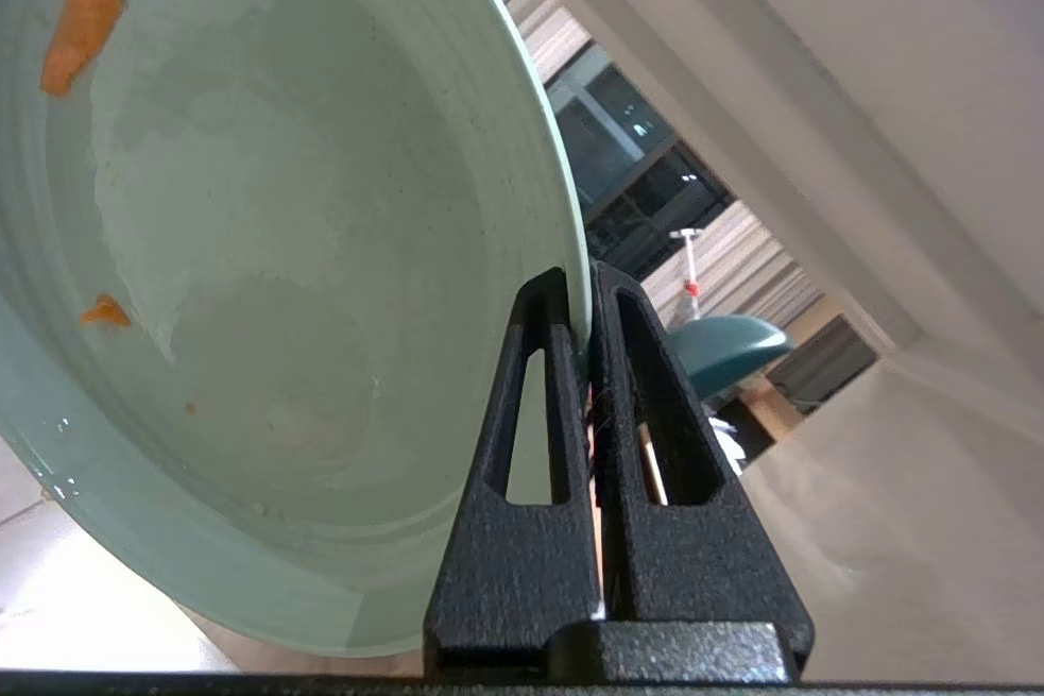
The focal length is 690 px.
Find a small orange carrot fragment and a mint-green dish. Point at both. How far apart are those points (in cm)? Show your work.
Small orange carrot fragment: pixel (93, 3), depth ≈ 17.4 cm
Mint-green dish: pixel (288, 179), depth ≈ 18.0 cm
Offset across the image ≈ 6.5 cm
Depth offset = 18.0 − 17.4 = 0.6 cm
Straight-line distance = √(offset across the image² + depth offset²) = √(6.5² + 0.6²) = 6.5 cm
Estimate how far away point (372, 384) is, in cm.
19.4
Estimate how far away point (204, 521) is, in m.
0.217
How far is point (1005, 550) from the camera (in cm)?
42.8
